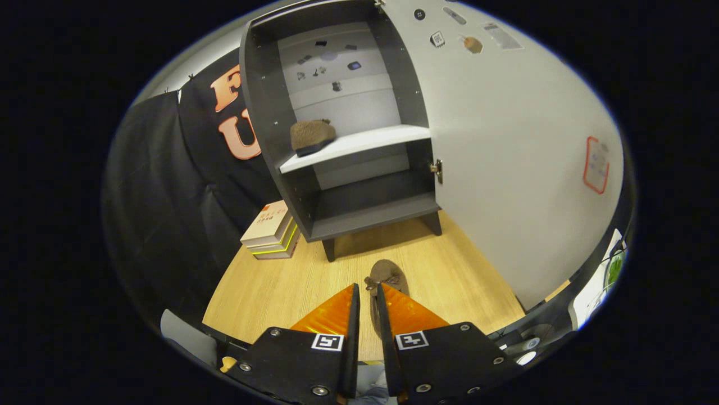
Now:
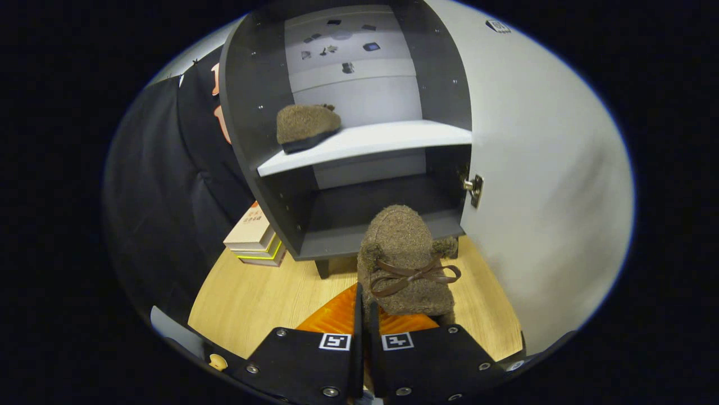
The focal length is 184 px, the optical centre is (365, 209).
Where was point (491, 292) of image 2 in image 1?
[477, 258]
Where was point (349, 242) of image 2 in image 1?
[351, 223]
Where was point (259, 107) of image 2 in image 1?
[274, 123]
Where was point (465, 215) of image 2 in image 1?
[437, 192]
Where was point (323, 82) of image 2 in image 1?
[317, 100]
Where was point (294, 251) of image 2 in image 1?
[307, 234]
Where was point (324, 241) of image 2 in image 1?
[330, 225]
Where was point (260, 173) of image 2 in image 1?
[282, 171]
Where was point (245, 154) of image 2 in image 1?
[271, 156]
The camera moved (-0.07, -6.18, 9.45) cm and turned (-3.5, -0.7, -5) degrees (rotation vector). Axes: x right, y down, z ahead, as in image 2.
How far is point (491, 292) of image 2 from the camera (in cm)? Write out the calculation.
Same point in image 1: (477, 258)
Lens distortion: too large to triangulate
Depth ≈ 27.4 cm
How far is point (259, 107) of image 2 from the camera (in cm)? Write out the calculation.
Same point in image 1: (274, 123)
Lens distortion: too large to triangulate
Depth ≈ 22.5 cm
